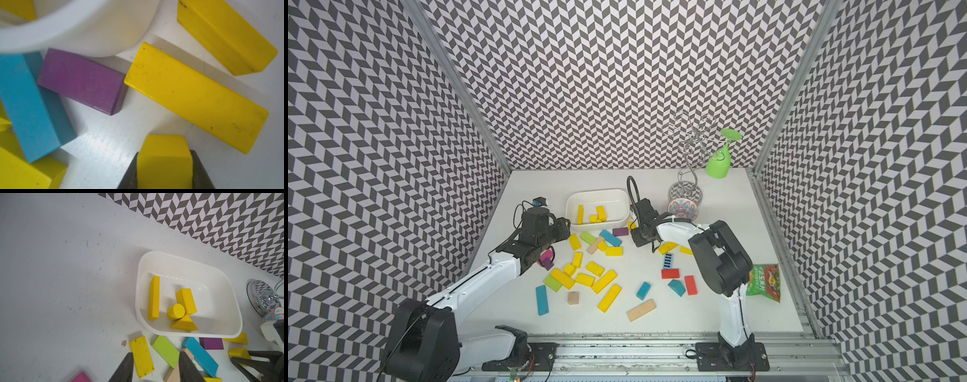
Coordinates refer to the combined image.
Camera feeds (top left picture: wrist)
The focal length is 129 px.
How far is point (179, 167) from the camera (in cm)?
7.4
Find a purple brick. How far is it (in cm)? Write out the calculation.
Location: (80, 80)
Opposite edges: (75, 100), (92, 60)
Span in pixels = sqrt((92 - 75)^2 + (100 - 60)^2) = 43 px
Real span: about 2.9 cm
Distance = focal length * real span / span in pixels = 129 * 2.9 / 43 = 8.7 cm
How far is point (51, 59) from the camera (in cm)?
9.1
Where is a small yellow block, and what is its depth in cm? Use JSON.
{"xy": [164, 165], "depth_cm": 7.4}
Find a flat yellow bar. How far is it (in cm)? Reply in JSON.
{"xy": [195, 97], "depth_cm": 8.8}
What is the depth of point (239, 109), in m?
0.087
